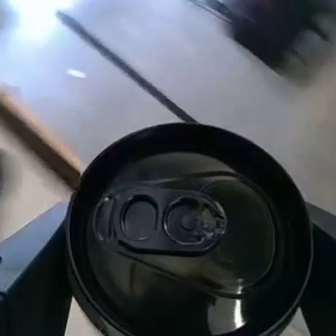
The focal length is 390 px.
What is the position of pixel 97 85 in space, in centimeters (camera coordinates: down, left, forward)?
(-42.7, 36.6, 198.3)

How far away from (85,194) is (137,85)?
2.076 meters

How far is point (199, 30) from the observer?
2.744 m

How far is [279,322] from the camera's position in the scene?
8.5 centimetres

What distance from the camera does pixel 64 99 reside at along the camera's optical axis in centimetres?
183.5

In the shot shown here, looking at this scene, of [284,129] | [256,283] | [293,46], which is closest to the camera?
[256,283]

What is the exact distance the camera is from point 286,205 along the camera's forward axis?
96mm

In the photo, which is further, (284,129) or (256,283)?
(284,129)

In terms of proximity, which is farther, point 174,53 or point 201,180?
point 174,53

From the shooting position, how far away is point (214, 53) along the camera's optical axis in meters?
2.647

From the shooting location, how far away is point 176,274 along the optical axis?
8.9 centimetres

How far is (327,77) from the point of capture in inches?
121.46

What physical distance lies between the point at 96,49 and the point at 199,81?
0.652 m

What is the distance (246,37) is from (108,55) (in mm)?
1208

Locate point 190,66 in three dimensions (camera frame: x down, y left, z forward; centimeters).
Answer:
(-63.7, -13.5, 242.5)

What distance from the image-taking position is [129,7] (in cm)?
255.0

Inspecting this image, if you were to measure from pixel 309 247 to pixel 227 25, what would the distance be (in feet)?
10.200
